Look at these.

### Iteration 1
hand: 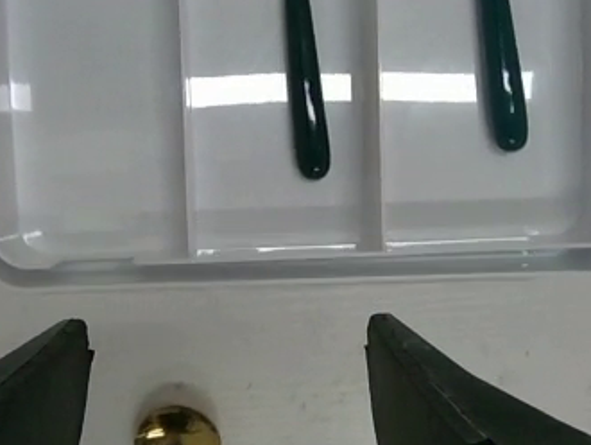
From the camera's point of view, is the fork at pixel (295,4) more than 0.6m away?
no

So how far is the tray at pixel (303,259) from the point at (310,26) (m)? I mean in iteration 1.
It's about 0.103m.

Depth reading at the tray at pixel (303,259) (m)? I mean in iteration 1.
About 0.325m from the camera.


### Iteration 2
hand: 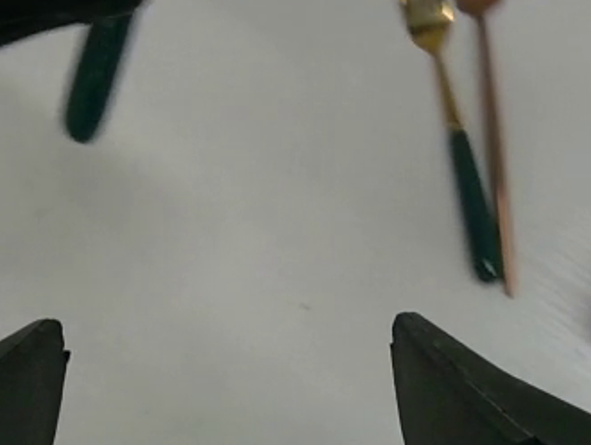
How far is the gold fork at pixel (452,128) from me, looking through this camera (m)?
Depth: 0.387m.

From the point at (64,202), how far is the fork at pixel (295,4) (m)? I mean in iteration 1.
They're about 0.133m apart.

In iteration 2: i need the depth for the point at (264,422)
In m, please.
0.377m or so.

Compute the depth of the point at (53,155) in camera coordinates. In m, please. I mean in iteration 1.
The point at (53,155) sits about 0.310m away.

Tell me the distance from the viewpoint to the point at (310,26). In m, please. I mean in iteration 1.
0.312m.

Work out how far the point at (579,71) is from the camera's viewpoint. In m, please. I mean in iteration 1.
It's 0.333m away.

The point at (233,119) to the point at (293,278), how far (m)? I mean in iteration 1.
That's roughly 0.077m.

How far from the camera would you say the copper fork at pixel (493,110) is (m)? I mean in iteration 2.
Roughly 0.386m.

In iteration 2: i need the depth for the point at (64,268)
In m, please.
0.428m.

